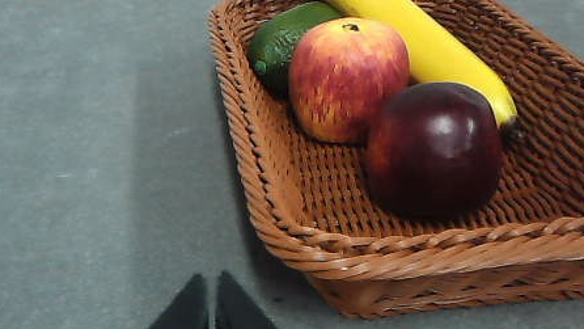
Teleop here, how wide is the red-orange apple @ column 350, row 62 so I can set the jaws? 0.07 metres
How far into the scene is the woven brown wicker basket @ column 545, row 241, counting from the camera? 0.21 metres
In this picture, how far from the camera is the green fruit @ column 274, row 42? 0.39 metres
